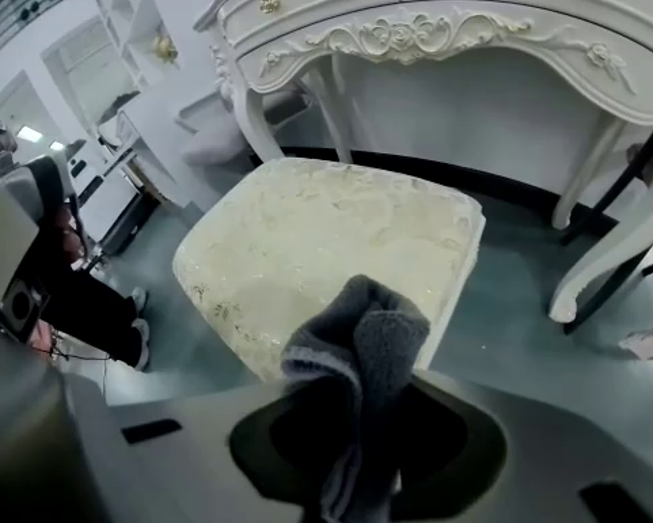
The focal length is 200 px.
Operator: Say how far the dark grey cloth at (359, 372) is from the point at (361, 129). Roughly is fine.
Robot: About 38 in.
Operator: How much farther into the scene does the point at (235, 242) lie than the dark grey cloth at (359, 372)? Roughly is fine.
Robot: About 6 in.
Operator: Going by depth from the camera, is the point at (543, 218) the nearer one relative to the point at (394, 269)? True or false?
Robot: False.
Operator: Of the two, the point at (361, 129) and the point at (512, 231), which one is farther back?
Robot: The point at (361, 129).
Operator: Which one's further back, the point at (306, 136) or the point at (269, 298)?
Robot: The point at (306, 136).
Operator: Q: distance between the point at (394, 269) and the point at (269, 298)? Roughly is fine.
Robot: About 4 in.
